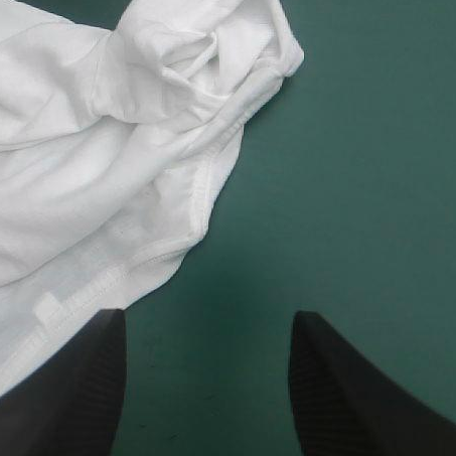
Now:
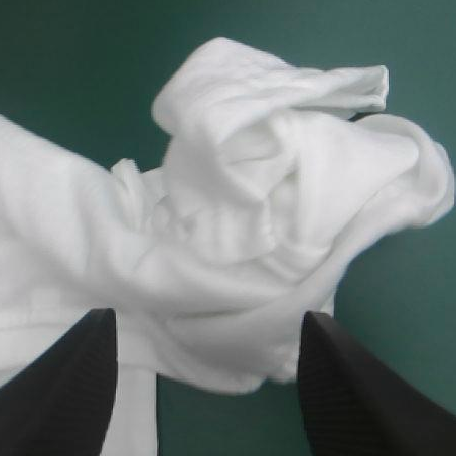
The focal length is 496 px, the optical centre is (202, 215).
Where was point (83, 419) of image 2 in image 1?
on the gripper
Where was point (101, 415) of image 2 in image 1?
on the gripper
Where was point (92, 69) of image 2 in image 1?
out of view
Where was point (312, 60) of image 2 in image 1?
out of view
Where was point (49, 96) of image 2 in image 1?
out of view
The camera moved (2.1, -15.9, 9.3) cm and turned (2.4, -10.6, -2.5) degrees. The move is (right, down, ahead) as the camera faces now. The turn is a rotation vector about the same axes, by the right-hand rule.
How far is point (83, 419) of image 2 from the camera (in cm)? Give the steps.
In image 1: it moves with the camera, so can't triangulate
Depth ≈ 9.5 cm
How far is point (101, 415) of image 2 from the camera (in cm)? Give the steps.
In image 1: it moves with the camera, so can't triangulate
Depth ≈ 10.8 cm
